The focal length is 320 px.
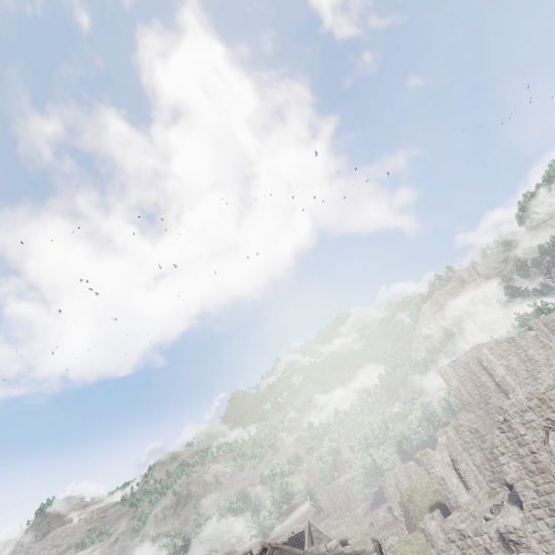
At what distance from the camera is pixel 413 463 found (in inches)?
1995

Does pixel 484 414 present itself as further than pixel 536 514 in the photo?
Yes

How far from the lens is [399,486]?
153ft

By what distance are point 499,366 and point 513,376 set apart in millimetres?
1590

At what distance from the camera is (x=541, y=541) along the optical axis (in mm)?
16555

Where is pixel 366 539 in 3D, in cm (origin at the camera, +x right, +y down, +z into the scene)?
(1365, 4016, 4641)

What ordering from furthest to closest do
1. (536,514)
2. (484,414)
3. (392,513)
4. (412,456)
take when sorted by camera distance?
(412,456) → (392,513) → (484,414) → (536,514)

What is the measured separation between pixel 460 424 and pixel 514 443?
1198 centimetres

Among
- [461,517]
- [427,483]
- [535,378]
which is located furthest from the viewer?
[535,378]

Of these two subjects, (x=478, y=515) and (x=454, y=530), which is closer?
(x=454, y=530)

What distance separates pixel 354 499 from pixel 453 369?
171 ft

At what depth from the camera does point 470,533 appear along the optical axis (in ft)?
62.3

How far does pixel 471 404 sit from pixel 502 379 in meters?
4.67

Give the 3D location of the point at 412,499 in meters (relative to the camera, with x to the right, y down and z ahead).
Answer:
(13.69, 22.58, 30.90)

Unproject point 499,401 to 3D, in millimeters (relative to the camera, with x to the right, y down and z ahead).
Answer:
(25114, 14182, 34965)

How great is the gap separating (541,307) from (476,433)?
94.9 feet

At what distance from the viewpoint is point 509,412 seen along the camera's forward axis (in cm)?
1844

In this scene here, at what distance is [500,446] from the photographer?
60.7 feet

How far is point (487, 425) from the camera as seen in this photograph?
115ft

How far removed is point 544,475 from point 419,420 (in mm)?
64447

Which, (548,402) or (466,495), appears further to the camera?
(466,495)

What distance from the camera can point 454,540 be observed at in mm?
19597

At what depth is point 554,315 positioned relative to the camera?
39653 millimetres
